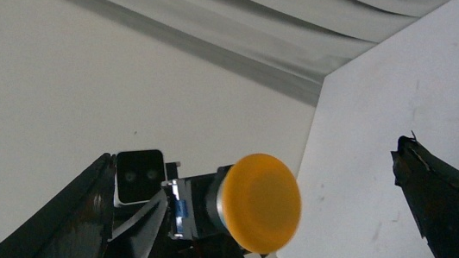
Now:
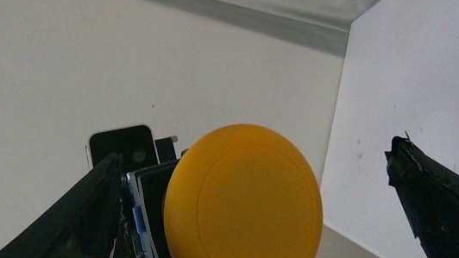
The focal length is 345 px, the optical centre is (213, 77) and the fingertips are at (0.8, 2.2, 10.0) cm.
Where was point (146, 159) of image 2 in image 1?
[157, 177]
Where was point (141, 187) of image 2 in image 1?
[189, 187]
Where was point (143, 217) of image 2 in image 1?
[187, 208]
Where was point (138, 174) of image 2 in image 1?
[187, 179]
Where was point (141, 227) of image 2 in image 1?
[184, 214]
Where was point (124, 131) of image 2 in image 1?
[141, 153]
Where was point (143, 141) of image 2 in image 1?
[156, 162]
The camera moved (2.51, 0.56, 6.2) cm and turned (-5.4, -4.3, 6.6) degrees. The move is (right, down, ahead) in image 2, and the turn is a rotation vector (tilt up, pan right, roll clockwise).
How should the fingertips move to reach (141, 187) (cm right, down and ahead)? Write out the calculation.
Same point in image 1: (189, 187)
Lens distortion: small
With the camera's turn undone = (189, 187) rotated by (5.4, 4.3, -6.6) degrees = (226, 153)
Disparity in x = 226 - 141 = 85 px
Pixels from centre = 226 - 213 = 13 px
Depth = (focal length * move right - pixels from centre * move ahead) / disparity = (345 * 2.51 - 13 * 6.2) / 85 = (865.95 - 80.6) / 85 = 785.35 / 85 = 9.2 cm
Right of the camera = (x - centre x) * depth / focal length = (141 - 213) * 9.2 / 345 = -1.9 cm
Down from the camera = (y - centre y) * depth / focal length = (187 - 77) * 9.2 / 345 = 2.9 cm
Offset = (right, down, depth) - fingertips = (-1.9, 2.9, 9.2) - (0.8, 2.2, 10.0) = (-2.7, 0.7, -0.8) cm
Between the fingers? maybe
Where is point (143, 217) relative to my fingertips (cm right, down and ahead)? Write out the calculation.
Same point in image 1: (187, 208)
Lens distortion: small
With the camera's turn undone = (187, 208) rotated by (5.4, 4.3, -6.6) degrees = (226, 172)
Disparity in x = 226 - 143 = 83 px
Pixels from centre = 226 - 213 = 13 px
Depth = (focal length * move right - pixels from centre * move ahead) / disparity = (345 * 2.51 - 13 * 6.2) / 83 = (865.95 - 80.6) / 83 = 785.35 / 83 = 9.5 cm
Right of the camera = (x - centre x) * depth / focal length = (143 - 213) * 9.5 / 345 = -1.9 cm
Down from the camera = (y - centre y) * depth / focal length = (217 - 77) * 9.5 / 345 = 3.9 cm
Offset = (right, down, depth) - fingertips = (-1.9, 3.9, 9.5) - (0.8, 2.2, 10.0) = (-2.7, 1.7, -0.5) cm
Between the fingers? maybe
